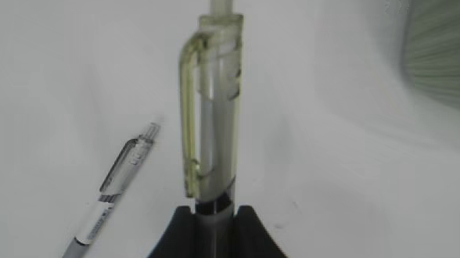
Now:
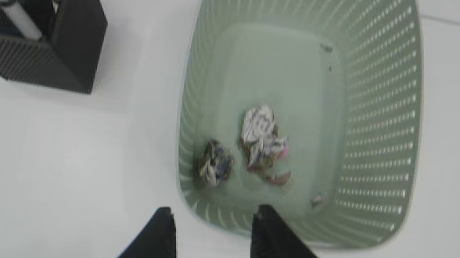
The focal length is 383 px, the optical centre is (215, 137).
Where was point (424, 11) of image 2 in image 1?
out of view
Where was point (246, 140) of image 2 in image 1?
out of view
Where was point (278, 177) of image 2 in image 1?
out of view
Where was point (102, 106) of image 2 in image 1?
out of view
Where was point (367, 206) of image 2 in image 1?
out of view
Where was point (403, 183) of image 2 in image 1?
out of view
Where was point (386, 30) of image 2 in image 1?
out of view
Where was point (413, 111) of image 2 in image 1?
out of view
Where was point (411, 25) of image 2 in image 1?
out of view
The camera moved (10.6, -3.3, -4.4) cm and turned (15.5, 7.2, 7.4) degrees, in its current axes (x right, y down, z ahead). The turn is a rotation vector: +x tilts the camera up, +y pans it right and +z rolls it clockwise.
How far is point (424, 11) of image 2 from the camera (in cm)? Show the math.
Same point in image 1: out of view, so can't triangulate
Estimated depth ~ 37.7 cm
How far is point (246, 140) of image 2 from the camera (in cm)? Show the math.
Same point in image 1: out of view, so can't triangulate
Estimated depth ~ 32.2 cm
